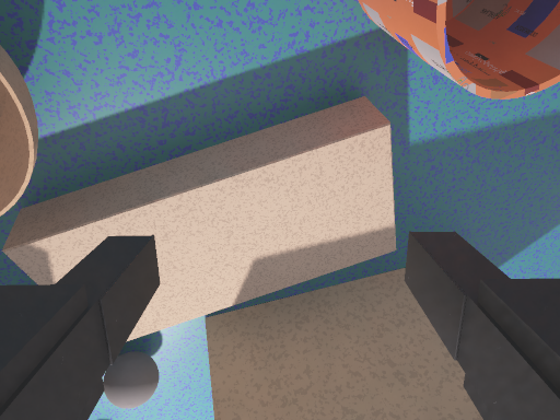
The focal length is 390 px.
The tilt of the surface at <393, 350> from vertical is 0°.
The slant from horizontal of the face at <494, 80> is 89°.
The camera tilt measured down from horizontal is 49°.
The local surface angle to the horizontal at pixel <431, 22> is 89°.
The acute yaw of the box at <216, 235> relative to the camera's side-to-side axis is 13°.
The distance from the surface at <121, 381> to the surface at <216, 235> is 16 cm.
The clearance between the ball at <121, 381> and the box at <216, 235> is 5 cm.
